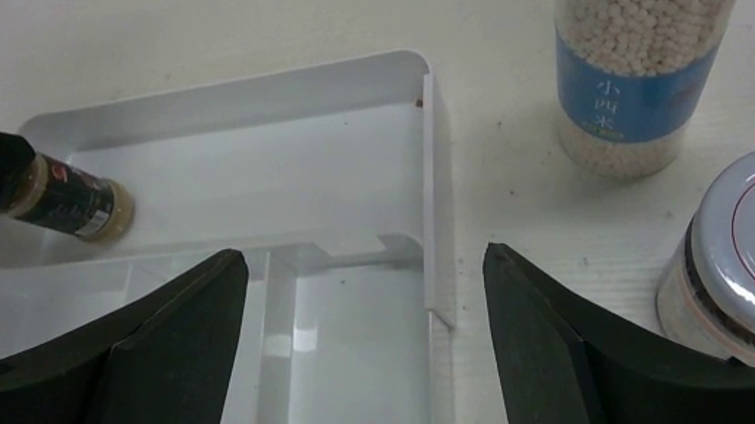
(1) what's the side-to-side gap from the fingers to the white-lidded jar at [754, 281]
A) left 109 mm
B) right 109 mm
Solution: B
